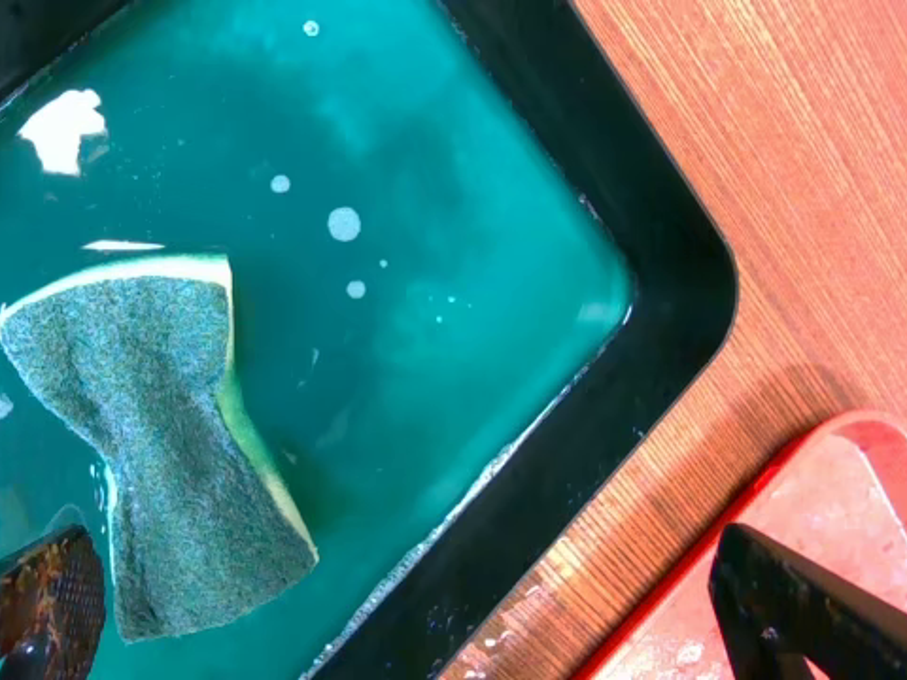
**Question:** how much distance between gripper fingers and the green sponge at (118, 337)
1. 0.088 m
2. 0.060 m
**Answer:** 1. 0.088 m

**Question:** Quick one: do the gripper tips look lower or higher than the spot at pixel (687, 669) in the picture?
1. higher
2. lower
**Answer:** 1. higher

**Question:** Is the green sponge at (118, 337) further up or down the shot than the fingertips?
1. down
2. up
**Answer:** 2. up

